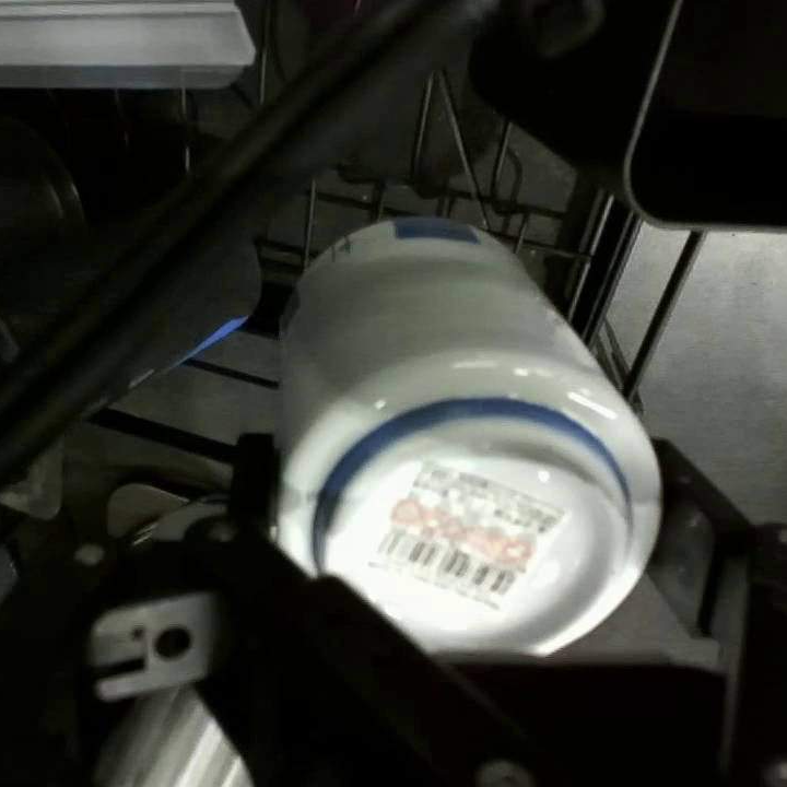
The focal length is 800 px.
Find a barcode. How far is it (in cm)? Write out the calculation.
Position in the image: (457, 570)
Opposite edges: (384, 539), (508, 590)
Size in the image = sqrt((508 - 384)**2 + (590 - 539)**2) = 134 px
Real size ~ 2.6 cm
Distance = focal length * real size / size in the image = 800 * 2.6 / 134 = 15.5 cm
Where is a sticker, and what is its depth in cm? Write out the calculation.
Position in the image: (467, 526)
Opposite edges: (392, 506), (530, 564)
Size in the image = sqrt((530 - 392)**2 + (564 - 506)**2) = 150 px
Real size ~ 2.8 cm
Distance = focal length * real size / size in the image = 800 * 2.8 / 150 = 14.9 cm
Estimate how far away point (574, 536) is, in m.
0.14
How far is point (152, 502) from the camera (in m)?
0.51
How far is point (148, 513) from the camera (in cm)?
51.9
